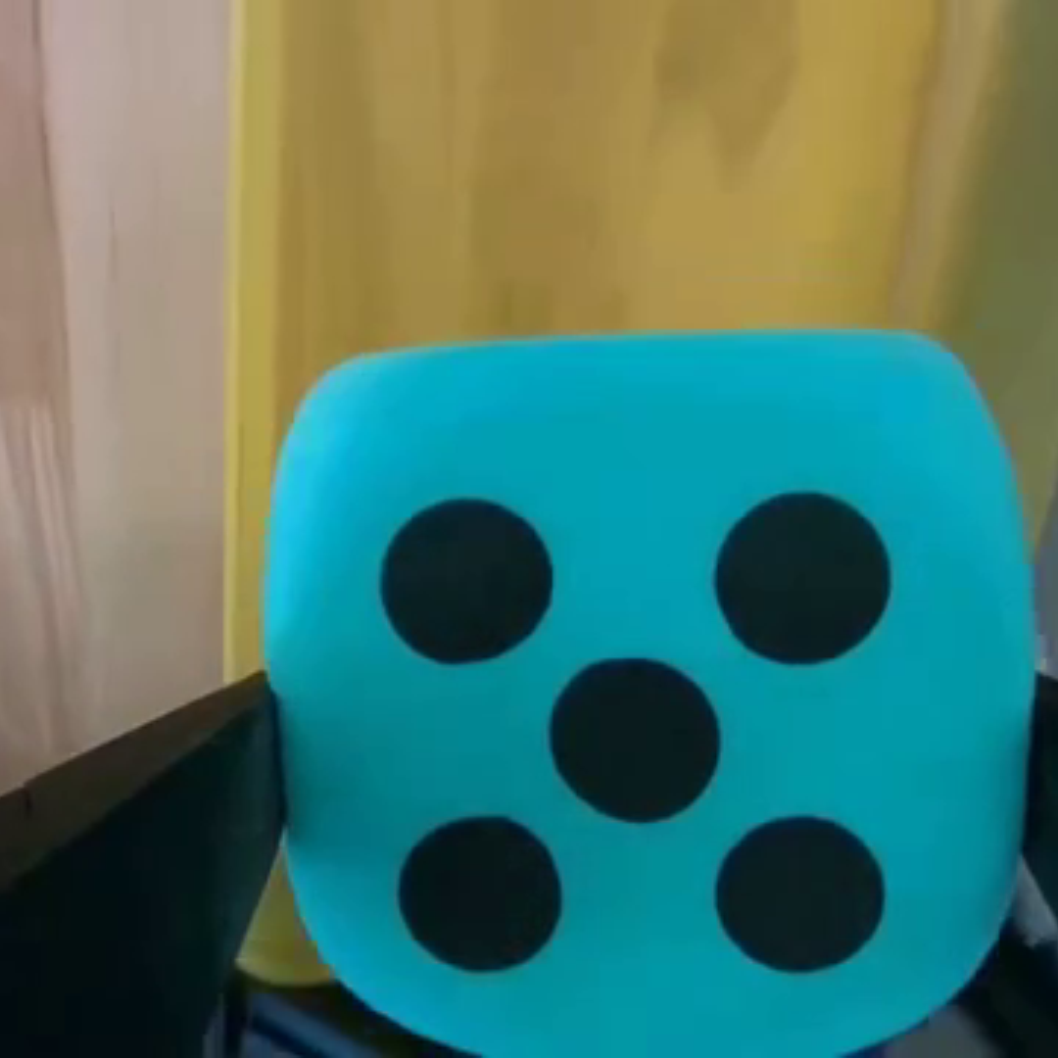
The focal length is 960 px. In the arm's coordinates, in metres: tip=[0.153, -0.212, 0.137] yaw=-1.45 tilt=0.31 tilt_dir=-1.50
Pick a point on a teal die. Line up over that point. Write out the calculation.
Teal die: at (627, 706)
Where the gripper would land: (648, 703)
Offset right in the image ≈ -0.008 m
Offset up in the image ≈ 0.008 m
Image right, in the arm's axes = (cos(yaw), sin(yaw)) = (cos(-1.45), sin(-1.45)) = (0.121, -0.993)
Image up, in the arm's axes = (-sin(yaw), cos(yaw)) = (0.993, 0.121)
Move = offset right × image right + offset up × image up = -0.008 × (0.121, -0.993) + 0.008 × (0.993, 0.121) = (0.007, 0.009) m
Target = tip + move = (0.153, -0.212) + (0.007, 0.009) = (0.160, -0.203) m
Distance to move = √(0.007² + 0.009²) = 0.011 m
Lined up before moving (within 0.02 m)? 0.011 < 0.02, so yes
